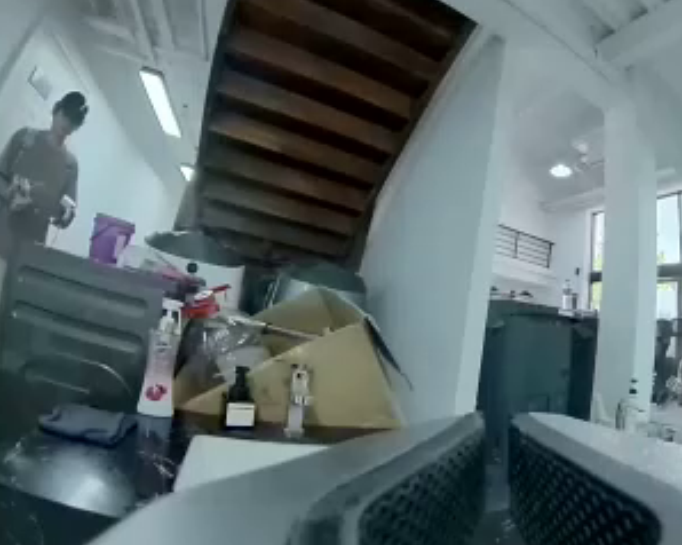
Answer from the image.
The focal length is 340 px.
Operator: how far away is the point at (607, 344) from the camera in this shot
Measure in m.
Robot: 1.34
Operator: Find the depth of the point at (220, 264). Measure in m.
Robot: 1.77
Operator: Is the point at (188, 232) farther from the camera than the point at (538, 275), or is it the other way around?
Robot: point at (538, 275)
